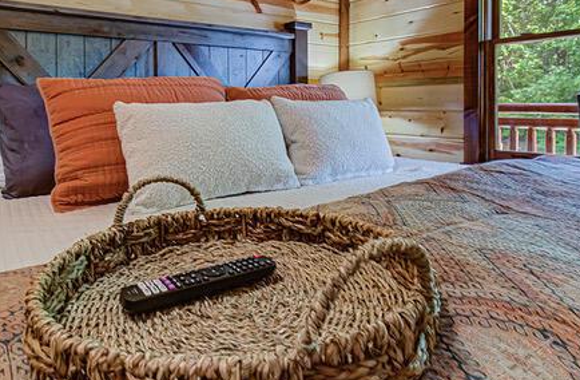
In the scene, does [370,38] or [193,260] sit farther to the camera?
[370,38]

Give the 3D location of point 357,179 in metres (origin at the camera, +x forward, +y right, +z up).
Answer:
(1.90, 0.26, 0.04)

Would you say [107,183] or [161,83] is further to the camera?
[161,83]

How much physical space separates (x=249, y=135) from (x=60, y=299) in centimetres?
108

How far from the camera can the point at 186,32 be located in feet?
7.91

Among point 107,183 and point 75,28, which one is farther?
point 75,28

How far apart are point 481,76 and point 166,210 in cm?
208

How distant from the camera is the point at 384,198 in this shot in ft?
4.06

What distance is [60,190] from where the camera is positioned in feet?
4.46

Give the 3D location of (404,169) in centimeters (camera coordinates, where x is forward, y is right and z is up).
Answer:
(220, 51, 9)

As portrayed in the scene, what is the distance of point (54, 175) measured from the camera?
1.56 m

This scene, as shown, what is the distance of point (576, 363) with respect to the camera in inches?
20.0

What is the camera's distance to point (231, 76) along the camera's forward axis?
2.60 m

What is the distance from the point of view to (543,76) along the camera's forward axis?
263 centimetres

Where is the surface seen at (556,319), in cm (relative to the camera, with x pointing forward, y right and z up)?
(58, 31, -15)

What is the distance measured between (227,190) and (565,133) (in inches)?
79.7

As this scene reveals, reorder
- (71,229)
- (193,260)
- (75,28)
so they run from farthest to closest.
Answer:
(75,28) > (71,229) > (193,260)

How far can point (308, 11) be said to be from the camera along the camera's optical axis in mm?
3142

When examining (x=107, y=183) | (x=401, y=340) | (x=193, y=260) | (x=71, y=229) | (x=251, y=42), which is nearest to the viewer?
(x=401, y=340)

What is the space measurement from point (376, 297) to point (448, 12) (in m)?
2.64

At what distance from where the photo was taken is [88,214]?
51.2 inches

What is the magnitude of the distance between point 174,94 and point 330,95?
0.89 m

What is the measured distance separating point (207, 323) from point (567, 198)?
3.60 ft
